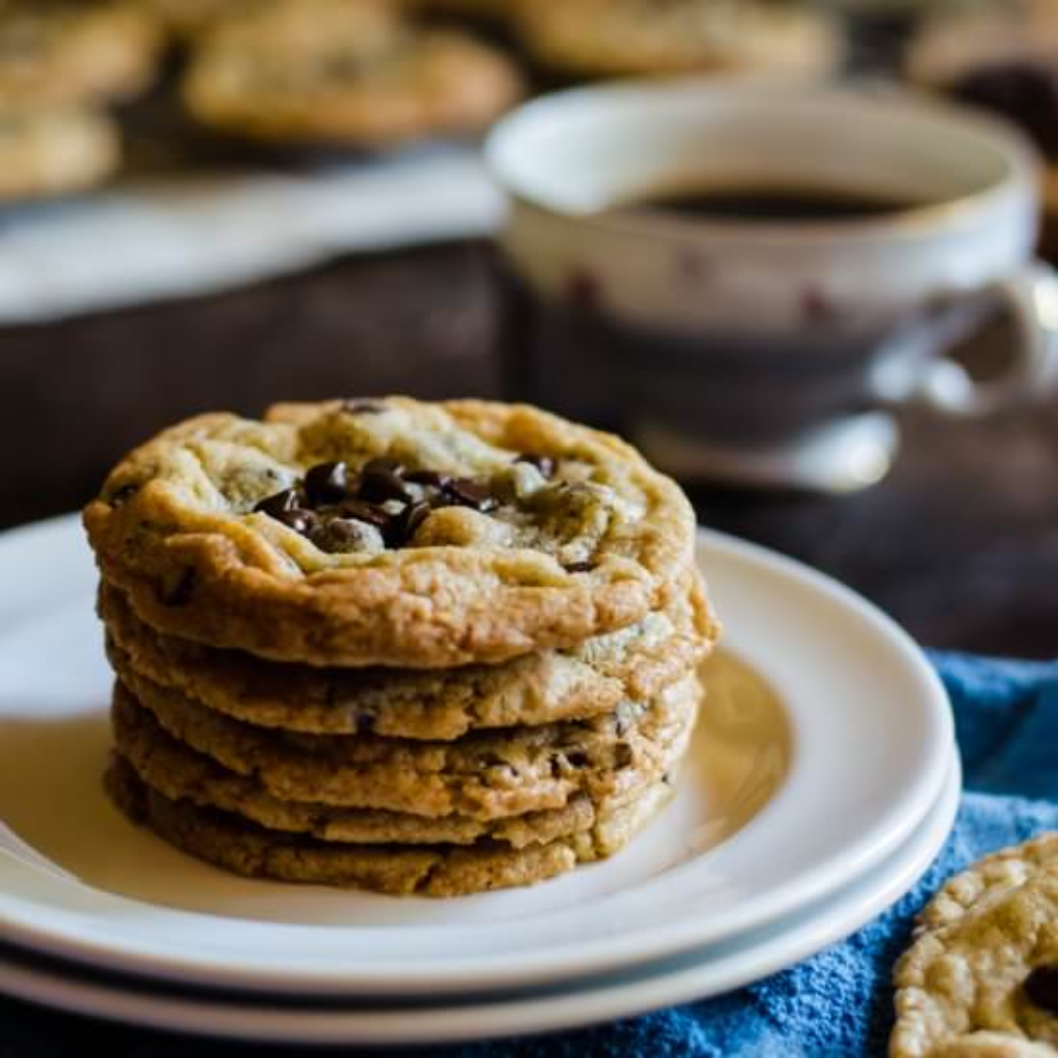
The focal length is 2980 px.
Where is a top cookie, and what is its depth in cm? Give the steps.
Location: (391, 529)
Edges: (85, 524), (691, 535)
Size in pixels = sqrt((691 - 85)^2 + (535 - 524)^2) = 606 px
Physical size ≈ 8.5 cm
Depth = focal length * physical size / size in pixels = 2980 * 8.5 / 606 = 41.8 cm
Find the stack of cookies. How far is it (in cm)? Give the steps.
Location: (397, 639)
Edges: (108, 628), (703, 656)
Size in pixels = sqrt((703 - 108)^2 + (656 - 628)^2) = 596 px
Physical size ≈ 8.2 cm
Depth = focal length * physical size / size in pixels = 2980 * 8.2 / 596 = 41.0 cm
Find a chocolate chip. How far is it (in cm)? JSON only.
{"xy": [339, 535], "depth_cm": 41.2}
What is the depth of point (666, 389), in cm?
61.9
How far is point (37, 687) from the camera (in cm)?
46.1
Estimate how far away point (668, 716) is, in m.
0.42
